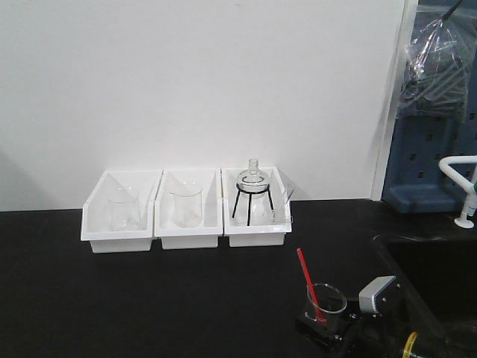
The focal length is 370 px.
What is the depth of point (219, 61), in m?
0.90
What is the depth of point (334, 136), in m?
1.00
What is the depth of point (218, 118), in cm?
96.3
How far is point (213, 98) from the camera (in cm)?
93.9
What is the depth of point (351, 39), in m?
0.91
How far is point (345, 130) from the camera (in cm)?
100.0
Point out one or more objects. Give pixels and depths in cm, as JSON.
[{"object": "black wire flask stand", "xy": [249, 203], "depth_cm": 103.7}, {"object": "clear plastic bag", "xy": [436, 78], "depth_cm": 87.5}, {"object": "blue pegboard drying rack", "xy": [416, 183], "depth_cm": 105.7}, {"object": "white lab faucet", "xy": [463, 221], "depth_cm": 94.7}, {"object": "clear round-bottom flask", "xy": [252, 183], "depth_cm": 90.2}]
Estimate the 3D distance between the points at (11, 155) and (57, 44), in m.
0.32
